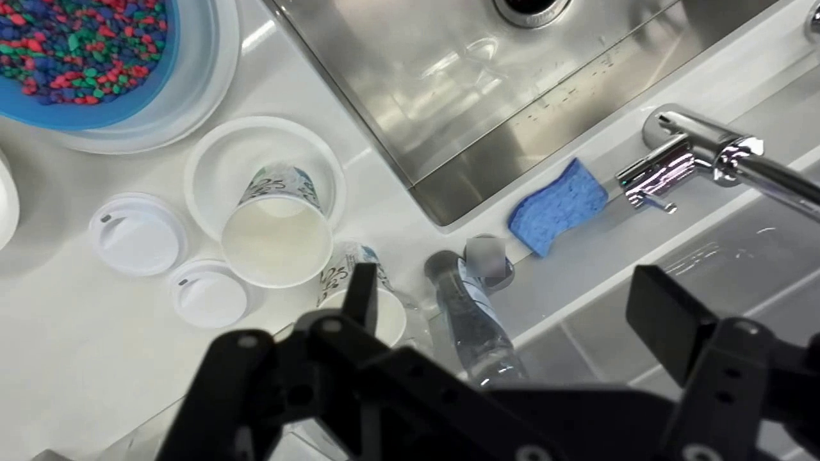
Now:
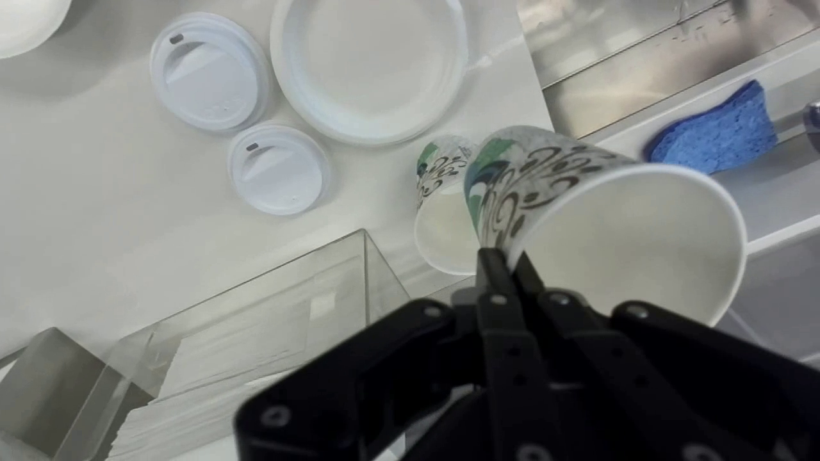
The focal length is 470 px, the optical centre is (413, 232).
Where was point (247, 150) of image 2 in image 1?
[179, 285]
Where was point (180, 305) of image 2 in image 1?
[152, 410]
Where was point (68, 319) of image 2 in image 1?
[59, 439]
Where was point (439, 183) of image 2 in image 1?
[324, 296]
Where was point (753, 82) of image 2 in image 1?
[575, 159]
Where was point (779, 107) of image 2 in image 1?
[604, 173]
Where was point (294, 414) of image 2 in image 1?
on the gripper
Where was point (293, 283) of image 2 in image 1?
hidden
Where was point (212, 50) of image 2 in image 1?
[134, 221]
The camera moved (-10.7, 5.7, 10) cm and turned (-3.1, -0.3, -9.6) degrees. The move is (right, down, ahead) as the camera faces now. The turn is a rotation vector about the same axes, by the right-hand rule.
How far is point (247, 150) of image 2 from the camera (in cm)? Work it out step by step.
Same point in image 1: (179, 285)
Lens distortion: small
Corrected for the turn = (179, 285) rotated by (3.1, 0.3, 9.6) degrees = (179, 220)
Shift in y = 220 − 150 = 70 px
Pixels from centre = 220 − 232 = -12 px
Depth = (focal length × move down − pixels from centre × move ahead) ÷ shift = (470 × 5.7 − (-12) × 10) ÷ 70 = (2679 − (-120)) ÷ 70 = 2799 ÷ 70 = 40.0 cm
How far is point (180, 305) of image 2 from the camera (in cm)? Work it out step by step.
Same point in image 1: (152, 410)
Lens distortion: small
Corrected for the turn = (152, 410) rotated by (3.1, 0.3, 9.6) degrees = (136, 337)
Shift in x = 136 − 180 = -44 px
Pixels from centre = 136 − 413 = -277 px
Depth = (focal length × move right − pixels from centre × move ahead) ÷ shift = (470 × (-10.7) − (-277) × 10) ÷ (-44) = (-5029 − (-2770)) ÷ (-44) = -2259 ÷ (-44) = 51.3 cm
